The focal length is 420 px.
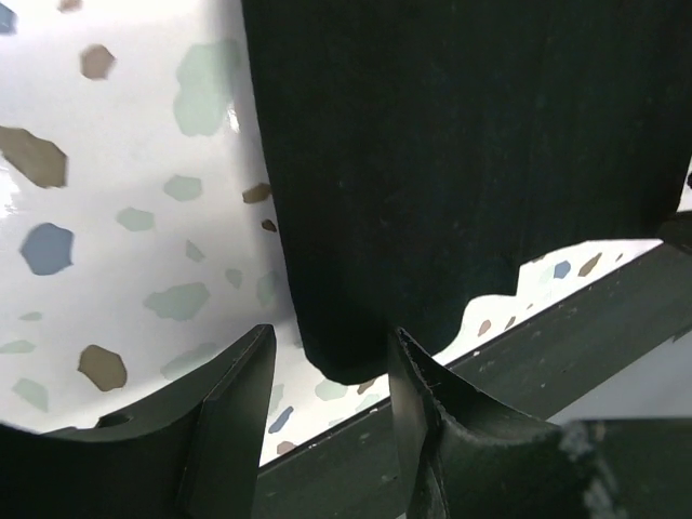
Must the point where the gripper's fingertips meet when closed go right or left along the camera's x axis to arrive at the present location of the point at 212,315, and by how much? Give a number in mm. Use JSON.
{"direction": "left", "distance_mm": 41}

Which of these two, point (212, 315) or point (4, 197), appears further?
point (212, 315)

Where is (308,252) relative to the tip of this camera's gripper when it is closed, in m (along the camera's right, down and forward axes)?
(-0.008, -0.028, 0.001)

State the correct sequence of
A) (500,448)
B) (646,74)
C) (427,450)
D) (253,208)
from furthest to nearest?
1. (646,74)
2. (253,208)
3. (427,450)
4. (500,448)

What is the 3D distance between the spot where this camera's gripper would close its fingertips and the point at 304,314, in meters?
0.018

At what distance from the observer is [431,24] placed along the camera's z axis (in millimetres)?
131

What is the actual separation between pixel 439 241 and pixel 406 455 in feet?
0.310

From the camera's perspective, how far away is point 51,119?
10.2 centimetres

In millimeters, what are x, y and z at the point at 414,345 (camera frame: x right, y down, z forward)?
(18, 24, 120)

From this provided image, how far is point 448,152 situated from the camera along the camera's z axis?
15.6 centimetres

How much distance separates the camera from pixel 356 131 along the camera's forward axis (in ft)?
0.444

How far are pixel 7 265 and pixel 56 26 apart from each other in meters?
0.062

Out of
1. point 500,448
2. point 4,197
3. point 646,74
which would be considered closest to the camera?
point 500,448

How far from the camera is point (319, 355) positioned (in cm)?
17.3

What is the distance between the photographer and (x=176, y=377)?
0.503ft

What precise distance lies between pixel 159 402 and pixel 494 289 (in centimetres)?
17.3

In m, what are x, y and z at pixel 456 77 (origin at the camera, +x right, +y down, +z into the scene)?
(0.036, -0.064, 0.144)

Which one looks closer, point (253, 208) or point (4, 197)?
point (4, 197)

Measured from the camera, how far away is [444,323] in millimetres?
197

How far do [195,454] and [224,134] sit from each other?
8.8cm

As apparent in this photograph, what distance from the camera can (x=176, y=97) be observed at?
0.368 feet

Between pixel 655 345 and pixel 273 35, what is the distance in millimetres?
390

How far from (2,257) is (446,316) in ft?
0.532

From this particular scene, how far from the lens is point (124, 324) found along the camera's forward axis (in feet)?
0.442

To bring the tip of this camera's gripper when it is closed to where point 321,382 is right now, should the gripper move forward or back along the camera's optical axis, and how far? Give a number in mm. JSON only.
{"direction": "forward", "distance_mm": 43}

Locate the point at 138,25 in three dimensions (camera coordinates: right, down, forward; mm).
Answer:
(-52, -58, 101)
